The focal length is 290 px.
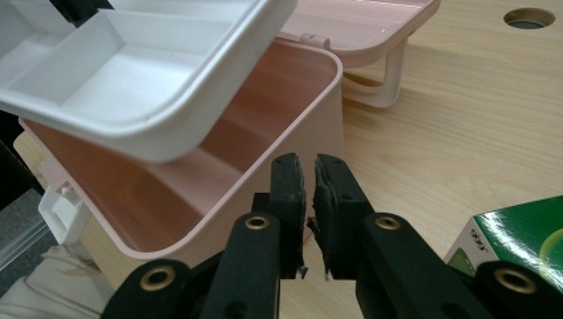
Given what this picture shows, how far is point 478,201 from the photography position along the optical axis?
0.228m

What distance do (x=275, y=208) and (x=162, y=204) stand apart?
25.0 cm

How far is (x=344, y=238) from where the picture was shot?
0.076 m

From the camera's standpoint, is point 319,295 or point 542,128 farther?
point 542,128

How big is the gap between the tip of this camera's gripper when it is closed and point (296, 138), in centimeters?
4.6

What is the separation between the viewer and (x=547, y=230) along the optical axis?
0.447 ft

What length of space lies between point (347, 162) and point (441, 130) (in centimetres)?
9.6

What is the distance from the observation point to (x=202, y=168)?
0.315 m

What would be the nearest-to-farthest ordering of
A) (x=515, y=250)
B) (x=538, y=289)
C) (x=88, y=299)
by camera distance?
1. (x=538, y=289)
2. (x=515, y=250)
3. (x=88, y=299)

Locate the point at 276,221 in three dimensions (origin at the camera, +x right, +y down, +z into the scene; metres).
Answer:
(-0.001, 0.015, 0.072)

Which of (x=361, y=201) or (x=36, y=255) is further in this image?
(x=36, y=255)

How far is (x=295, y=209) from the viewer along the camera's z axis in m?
0.077

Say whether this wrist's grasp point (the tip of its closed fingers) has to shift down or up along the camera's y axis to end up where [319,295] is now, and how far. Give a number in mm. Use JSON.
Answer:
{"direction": "down", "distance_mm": 92}

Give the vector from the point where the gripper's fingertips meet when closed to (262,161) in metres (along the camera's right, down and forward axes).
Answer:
(-0.018, -0.008, 0.025)

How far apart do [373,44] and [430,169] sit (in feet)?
0.422

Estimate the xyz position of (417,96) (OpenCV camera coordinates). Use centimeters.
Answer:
(14.9, -6.9, 31.1)

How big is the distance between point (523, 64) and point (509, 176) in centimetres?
15.3

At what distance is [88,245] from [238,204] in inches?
9.36

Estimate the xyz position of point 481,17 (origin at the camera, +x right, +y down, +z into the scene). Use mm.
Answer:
(260, -184, 369)

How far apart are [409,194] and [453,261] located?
0.071 meters

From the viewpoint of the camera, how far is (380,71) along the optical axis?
349 mm

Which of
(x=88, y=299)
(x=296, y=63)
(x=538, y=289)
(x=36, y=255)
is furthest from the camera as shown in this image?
(x=36, y=255)

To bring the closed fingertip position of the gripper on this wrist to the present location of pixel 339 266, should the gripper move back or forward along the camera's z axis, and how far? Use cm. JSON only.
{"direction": "back", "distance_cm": 3.4}

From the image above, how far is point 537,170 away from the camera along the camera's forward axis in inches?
9.13

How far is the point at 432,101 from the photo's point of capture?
11.89 inches

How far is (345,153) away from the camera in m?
0.286

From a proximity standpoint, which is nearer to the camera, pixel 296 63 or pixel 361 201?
pixel 361 201
